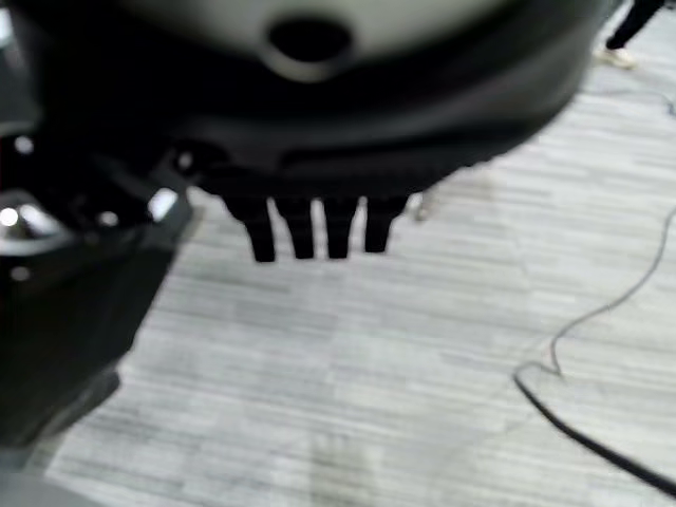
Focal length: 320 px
Input: How far does the camera sit from the spot at pixel (395, 330)? Answer in inches.
Output: 27.1
Input: Estimate the distance between the camera and the spot at pixel (162, 280). Answer in inches.
Output: 3.4
Input: Find the depth of the spot at pixel (392, 243). Answer in inches.
Output: 33.2
